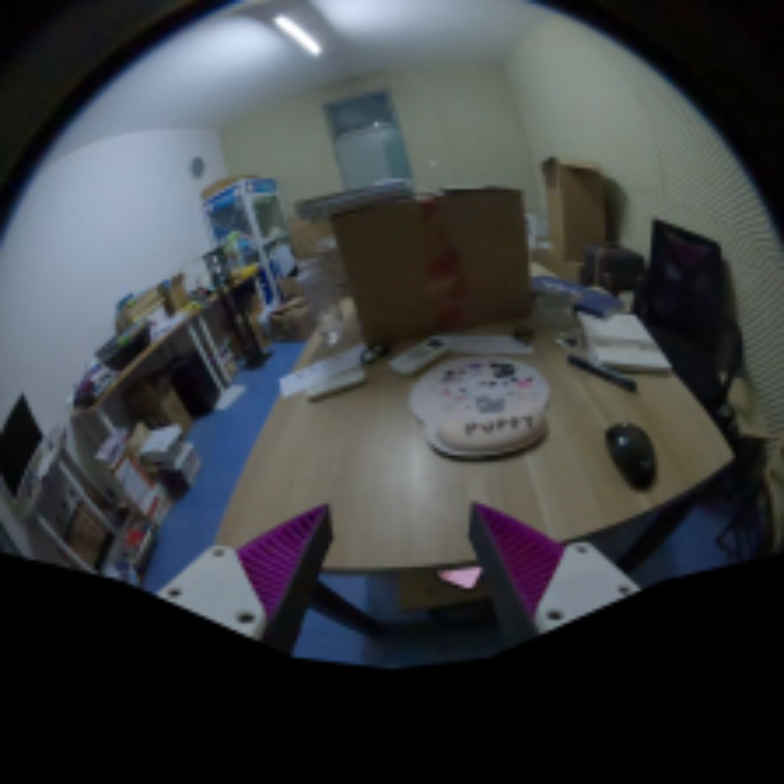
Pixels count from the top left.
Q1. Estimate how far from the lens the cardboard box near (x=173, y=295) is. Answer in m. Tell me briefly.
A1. Approximately 1.968 m.

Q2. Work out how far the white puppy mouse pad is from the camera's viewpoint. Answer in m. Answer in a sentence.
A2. It's about 0.460 m away.

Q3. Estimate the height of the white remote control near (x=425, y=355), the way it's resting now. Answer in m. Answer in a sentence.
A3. I'd say 0.017 m.

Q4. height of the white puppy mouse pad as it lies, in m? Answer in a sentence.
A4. It's 0.024 m tall.

